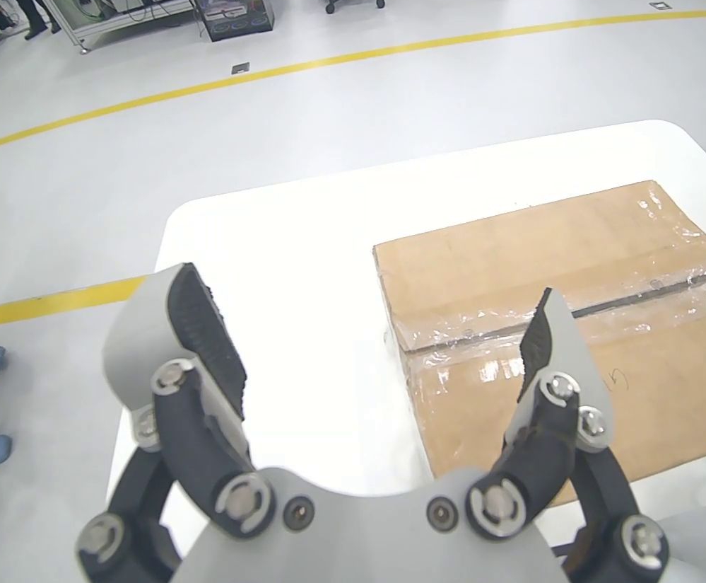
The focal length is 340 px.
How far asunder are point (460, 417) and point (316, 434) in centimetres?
22.5

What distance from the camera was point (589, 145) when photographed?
0.568 metres

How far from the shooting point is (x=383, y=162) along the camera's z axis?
1520 mm

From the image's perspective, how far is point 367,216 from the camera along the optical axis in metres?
0.568

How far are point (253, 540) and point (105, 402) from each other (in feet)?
4.639

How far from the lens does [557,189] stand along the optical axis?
1.748ft

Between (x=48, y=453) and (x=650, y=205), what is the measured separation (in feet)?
5.370

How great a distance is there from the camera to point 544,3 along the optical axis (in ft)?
6.791

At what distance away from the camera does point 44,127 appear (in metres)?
2.143

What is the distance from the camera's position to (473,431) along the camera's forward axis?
0.785 feet

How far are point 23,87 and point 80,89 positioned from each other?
72.9 cm

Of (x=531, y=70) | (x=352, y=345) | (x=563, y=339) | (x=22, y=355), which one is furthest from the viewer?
(x=531, y=70)

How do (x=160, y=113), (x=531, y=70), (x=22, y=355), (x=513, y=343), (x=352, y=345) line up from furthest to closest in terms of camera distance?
1. (x=160, y=113)
2. (x=531, y=70)
3. (x=22, y=355)
4. (x=352, y=345)
5. (x=513, y=343)

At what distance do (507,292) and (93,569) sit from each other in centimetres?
29.2

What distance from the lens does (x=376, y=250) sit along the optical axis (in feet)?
1.101

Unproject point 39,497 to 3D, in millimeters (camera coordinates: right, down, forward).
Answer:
(-973, 640, 1041)

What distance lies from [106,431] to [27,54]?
3909mm

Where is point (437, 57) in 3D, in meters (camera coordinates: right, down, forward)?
(0.495, -1.388, 1.880)

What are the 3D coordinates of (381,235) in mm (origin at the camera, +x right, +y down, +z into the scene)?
(47, -91, 545)

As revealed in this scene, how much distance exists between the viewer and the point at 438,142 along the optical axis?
1531mm

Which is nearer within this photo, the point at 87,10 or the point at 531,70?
the point at 531,70

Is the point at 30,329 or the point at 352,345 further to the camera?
the point at 30,329

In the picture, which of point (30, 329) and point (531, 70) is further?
point (531, 70)
